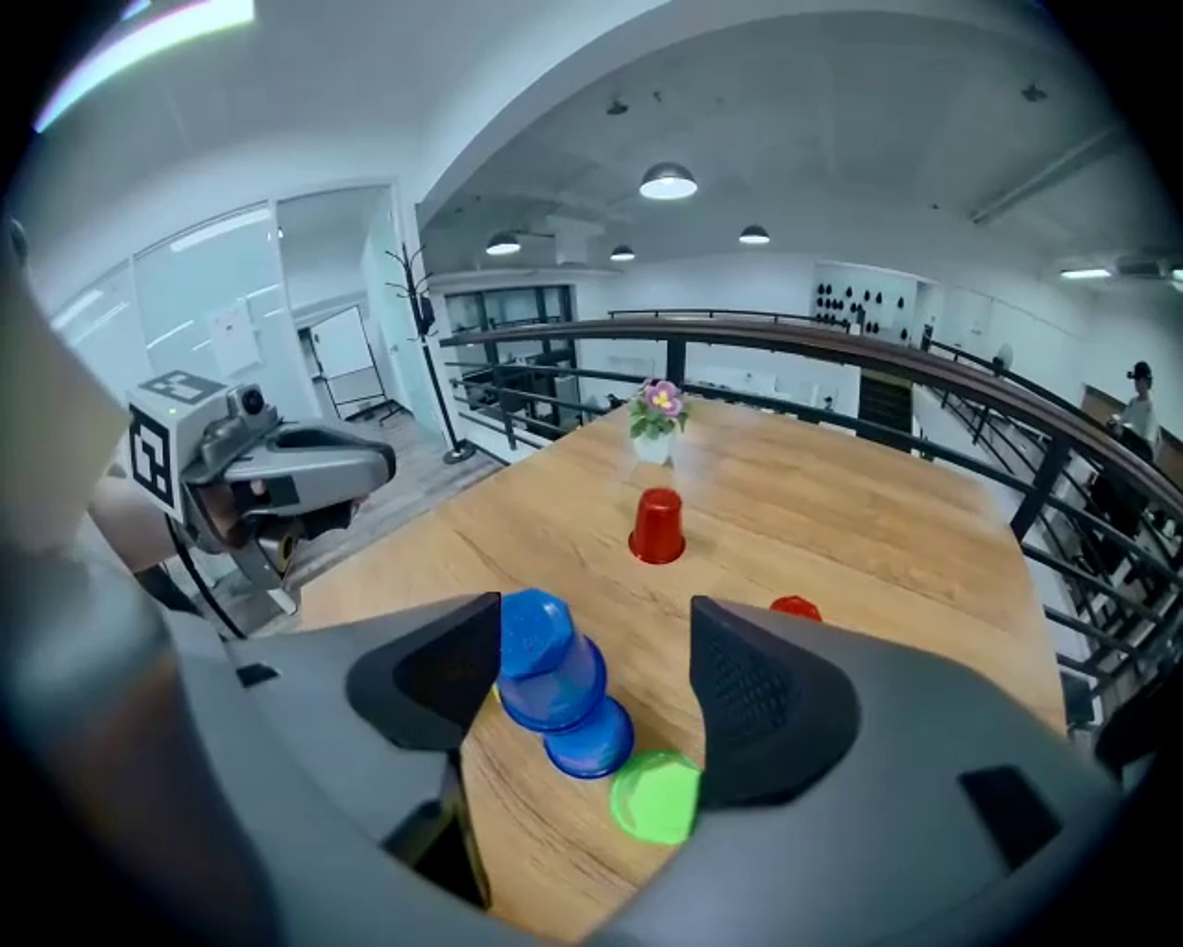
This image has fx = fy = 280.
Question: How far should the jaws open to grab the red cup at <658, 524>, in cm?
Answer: 5.3cm

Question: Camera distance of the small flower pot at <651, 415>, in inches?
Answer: 17.3in

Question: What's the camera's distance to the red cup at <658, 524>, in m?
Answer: 0.306m

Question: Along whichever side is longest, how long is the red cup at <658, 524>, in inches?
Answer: 3.7in

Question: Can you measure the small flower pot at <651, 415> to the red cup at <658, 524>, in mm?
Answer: 201mm

